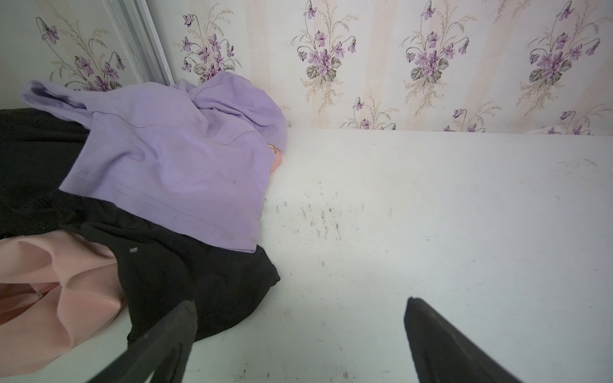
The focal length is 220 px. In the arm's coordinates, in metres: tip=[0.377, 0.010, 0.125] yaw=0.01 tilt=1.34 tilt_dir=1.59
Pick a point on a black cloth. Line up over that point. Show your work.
Black cloth: pixel (171, 269)
Where the gripper would land: (306, 380)
Gap right in the picture: about -0.114 m
Gap up in the picture: about 0.063 m
Picture right, in the arm's axes = (cos(yaw), sin(yaw)) = (cos(0.01), sin(0.01)) = (1.000, 0.010)
Picture up, in the arm's axes = (-sin(yaw), cos(yaw)) = (-0.010, 1.000)
Move = gap right * picture right + gap up * picture up = -0.114 * (1.000, 0.010) + 0.063 * (-0.010, 1.000) = (-0.115, 0.062) m
Goal = tip + move = (0.377, 0.010) + (-0.115, 0.062) = (0.262, 0.072) m
Length of the move = sqrt((-0.115)^2 + 0.062^2) = 0.131 m
Lined up already (within 0.02 m)? 0.131 >= 0.02, so no
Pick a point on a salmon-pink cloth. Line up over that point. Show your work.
Salmon-pink cloth: pixel (86, 291)
Where the gripper would land: (306, 380)
Gap right in the picture: about -0.167 m
Gap up in the picture: about 0.042 m
Picture right, in the arm's axes = (cos(yaw), sin(yaw)) = (cos(0.01), sin(0.01)) = (1.000, 0.010)
Picture up, in the arm's axes = (-sin(yaw), cos(yaw)) = (-0.010, 1.000)
Move = gap right * picture right + gap up * picture up = -0.167 * (1.000, 0.010) + 0.042 * (-0.010, 1.000) = (-0.167, 0.040) m
Goal = tip + move = (0.377, 0.010) + (-0.167, 0.040) = (0.210, 0.050) m
Length of the move = sqrt((-0.167)^2 + 0.040^2) = 0.172 m
Lined up already (within 0.02 m)? 0.172 >= 0.02, so no
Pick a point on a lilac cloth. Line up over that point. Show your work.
Lilac cloth: pixel (175, 157)
Where the gripper would land: (306, 380)
Gap right in the picture: about -0.143 m
Gap up in the picture: about 0.172 m
Picture right, in the arm's axes = (cos(yaw), sin(yaw)) = (cos(0.01), sin(0.01)) = (1.000, 0.010)
Picture up, in the arm's axes = (-sin(yaw), cos(yaw)) = (-0.010, 1.000)
Move = gap right * picture right + gap up * picture up = -0.143 * (1.000, 0.010) + 0.172 * (-0.010, 1.000) = (-0.145, 0.171) m
Goal = tip + move = (0.377, 0.010) + (-0.145, 0.171) = (0.232, 0.181) m
Length of the move = sqrt((-0.145)^2 + 0.171^2) = 0.224 m
Lined up already (within 0.02 m)? 0.224 >= 0.02, so no
